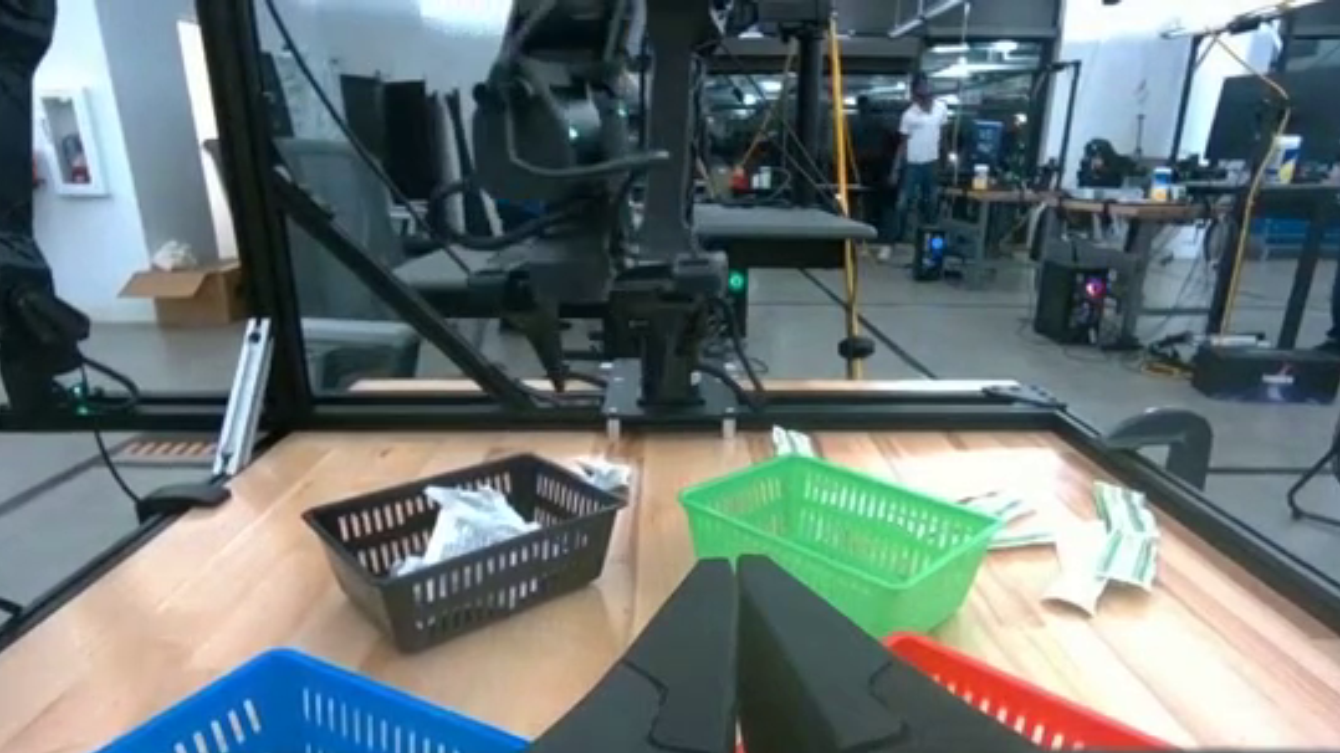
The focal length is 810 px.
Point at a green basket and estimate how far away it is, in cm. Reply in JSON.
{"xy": [881, 545], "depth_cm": 50.4}
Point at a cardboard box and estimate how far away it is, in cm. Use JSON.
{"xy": [197, 294], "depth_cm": 399.7}
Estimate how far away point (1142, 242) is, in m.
3.560
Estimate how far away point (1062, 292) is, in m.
3.760
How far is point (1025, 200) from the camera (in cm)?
384.2
